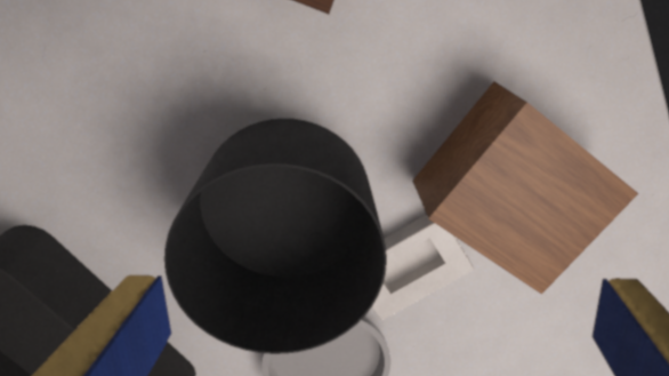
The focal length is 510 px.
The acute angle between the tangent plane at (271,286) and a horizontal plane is 89°.
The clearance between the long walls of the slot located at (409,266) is 2.1 cm.
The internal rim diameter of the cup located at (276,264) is 9.4 cm.
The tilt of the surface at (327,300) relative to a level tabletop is 89°.
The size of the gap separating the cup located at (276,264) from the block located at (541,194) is 2.4 cm.
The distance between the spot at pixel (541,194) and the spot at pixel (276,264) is 15.2 cm.
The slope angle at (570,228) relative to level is 0°.
